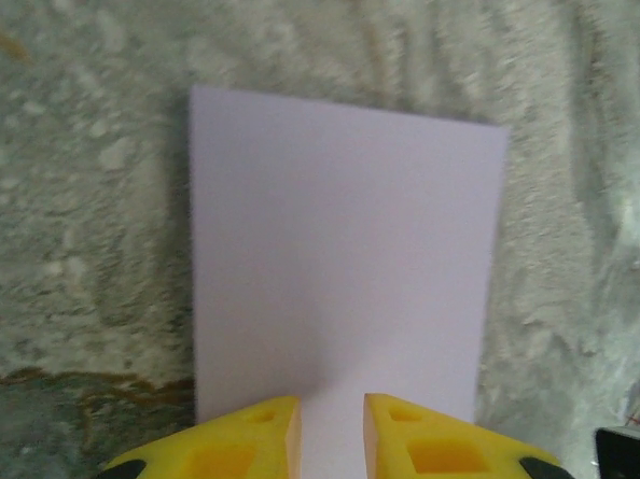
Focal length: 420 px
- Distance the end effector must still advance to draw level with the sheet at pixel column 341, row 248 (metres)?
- Something like 0.018 metres.
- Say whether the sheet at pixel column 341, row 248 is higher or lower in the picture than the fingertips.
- The sheet at pixel column 341, row 248 is higher in the picture.
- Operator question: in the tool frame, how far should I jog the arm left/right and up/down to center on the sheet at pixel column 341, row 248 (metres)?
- Move 0.002 metres right and 0.033 metres up.
